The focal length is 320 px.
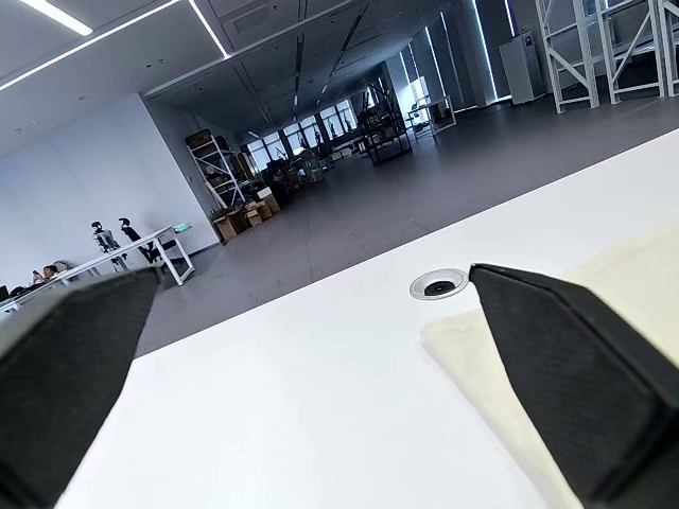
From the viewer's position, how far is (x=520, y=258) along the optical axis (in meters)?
0.36

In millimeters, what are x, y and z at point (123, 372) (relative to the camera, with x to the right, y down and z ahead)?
(-53, 26, 80)

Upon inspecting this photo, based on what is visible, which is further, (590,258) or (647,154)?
(647,154)

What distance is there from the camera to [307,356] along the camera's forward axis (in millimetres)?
361

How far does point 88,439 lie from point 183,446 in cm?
30.1

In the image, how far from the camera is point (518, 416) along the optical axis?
207 mm

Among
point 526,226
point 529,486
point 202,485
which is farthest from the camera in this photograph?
point 526,226

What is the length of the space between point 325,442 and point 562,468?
217 mm

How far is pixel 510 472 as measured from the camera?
18.1cm

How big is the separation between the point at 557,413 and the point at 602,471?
12 mm

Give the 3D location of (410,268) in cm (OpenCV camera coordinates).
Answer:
(10.1, 0.1, 44.7)

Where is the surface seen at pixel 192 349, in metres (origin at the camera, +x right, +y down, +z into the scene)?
(-0.225, 0.127, 0.499)

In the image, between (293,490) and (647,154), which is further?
(647,154)

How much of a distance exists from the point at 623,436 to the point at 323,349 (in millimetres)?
326

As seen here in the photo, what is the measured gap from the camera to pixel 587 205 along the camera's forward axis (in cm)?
41.2

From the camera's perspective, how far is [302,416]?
0.28 meters

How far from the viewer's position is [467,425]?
0.21m

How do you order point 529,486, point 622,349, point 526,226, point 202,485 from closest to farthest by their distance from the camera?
point 622,349, point 529,486, point 202,485, point 526,226

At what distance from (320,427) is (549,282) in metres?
0.24

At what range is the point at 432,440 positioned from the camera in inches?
8.48

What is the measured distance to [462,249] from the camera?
0.43 metres

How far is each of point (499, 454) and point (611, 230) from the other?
29.1 centimetres
